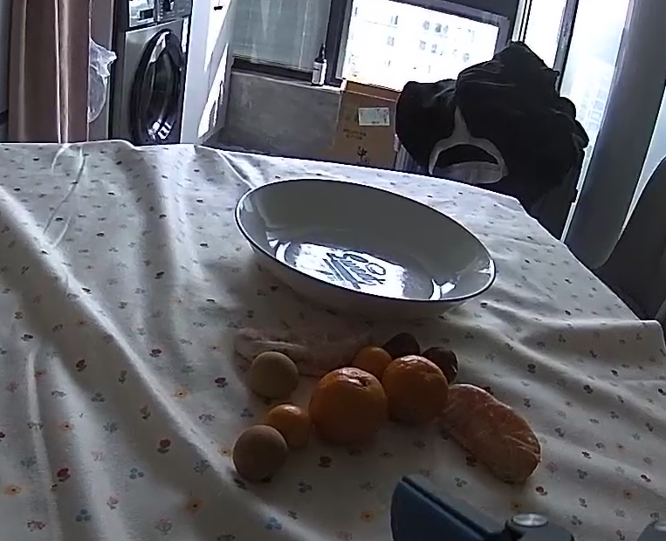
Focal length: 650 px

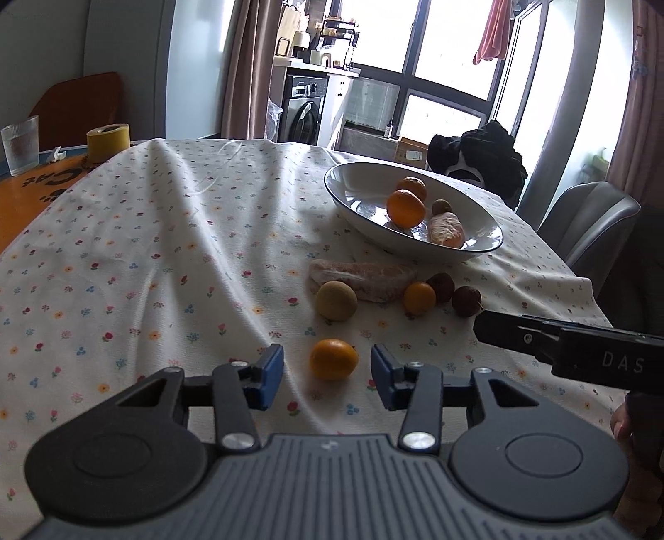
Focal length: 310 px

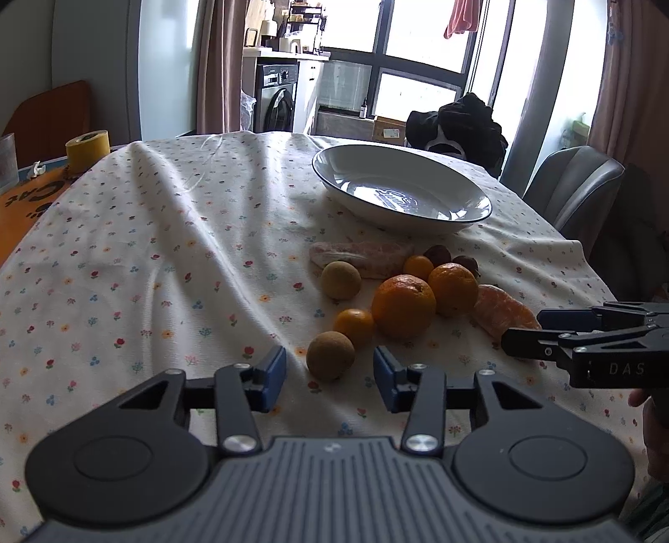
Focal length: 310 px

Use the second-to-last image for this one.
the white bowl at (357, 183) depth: 14 inches
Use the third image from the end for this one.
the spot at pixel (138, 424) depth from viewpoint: 12 inches
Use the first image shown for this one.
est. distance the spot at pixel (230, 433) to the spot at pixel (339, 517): 3 inches
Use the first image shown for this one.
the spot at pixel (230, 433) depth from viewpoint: 13 inches
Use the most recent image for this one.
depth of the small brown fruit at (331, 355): 6 inches
